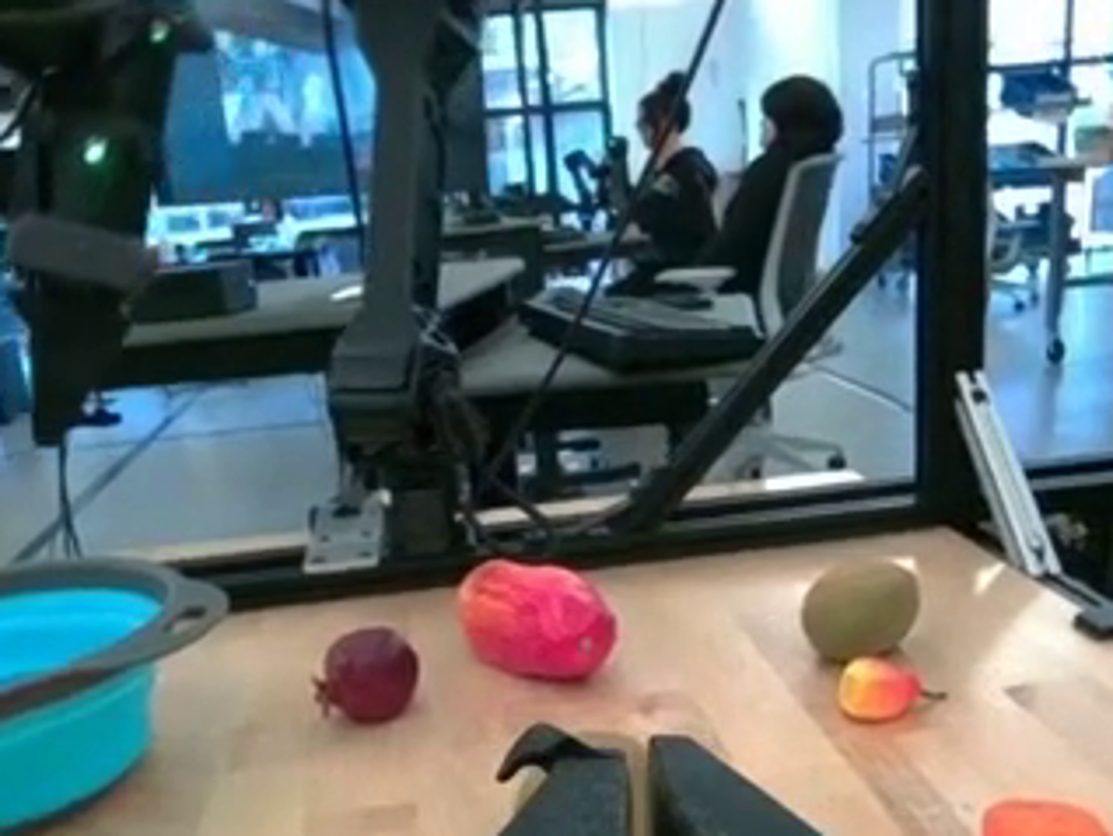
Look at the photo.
Quick one: is the red fruit seen at (369,673) under 0.02 meters wide? no
Which has more distance from the camera: the blue bowl or the red fruit seen at (369,673)? the red fruit
